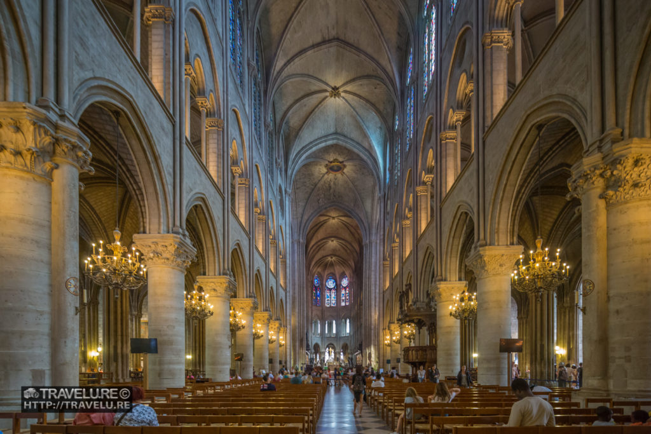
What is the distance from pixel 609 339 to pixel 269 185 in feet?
101

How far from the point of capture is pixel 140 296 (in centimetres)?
3525

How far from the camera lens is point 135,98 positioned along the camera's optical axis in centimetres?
1278

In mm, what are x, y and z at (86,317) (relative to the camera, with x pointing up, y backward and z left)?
(-5163, -29672, 12270)

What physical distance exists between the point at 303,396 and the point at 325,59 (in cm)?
2948

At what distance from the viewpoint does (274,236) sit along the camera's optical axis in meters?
40.9

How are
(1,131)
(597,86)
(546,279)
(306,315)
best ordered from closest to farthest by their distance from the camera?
(1,131) < (597,86) < (546,279) < (306,315)

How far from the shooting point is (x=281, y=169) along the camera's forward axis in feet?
151

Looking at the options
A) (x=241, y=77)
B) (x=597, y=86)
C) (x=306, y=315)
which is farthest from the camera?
(x=306, y=315)

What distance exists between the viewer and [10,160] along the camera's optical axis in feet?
25.9

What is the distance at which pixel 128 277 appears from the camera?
504 inches

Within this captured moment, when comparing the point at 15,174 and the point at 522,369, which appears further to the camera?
the point at 522,369

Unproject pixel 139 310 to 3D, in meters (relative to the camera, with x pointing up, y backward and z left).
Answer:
(-5.71, -35.25, 11.35)

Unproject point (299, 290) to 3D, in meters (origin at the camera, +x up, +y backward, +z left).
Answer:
(-7.40, -58.44, 2.67)

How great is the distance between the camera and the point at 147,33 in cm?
1869

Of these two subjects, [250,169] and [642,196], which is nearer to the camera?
[642,196]

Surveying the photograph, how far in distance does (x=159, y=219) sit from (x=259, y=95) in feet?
69.4

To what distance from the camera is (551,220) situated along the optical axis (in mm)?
26531

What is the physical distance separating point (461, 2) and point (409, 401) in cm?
1517

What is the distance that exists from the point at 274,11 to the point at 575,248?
21124 mm

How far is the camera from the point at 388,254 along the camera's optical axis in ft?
151

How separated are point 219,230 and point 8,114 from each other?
1333 centimetres

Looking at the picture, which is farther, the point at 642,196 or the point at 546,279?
the point at 546,279
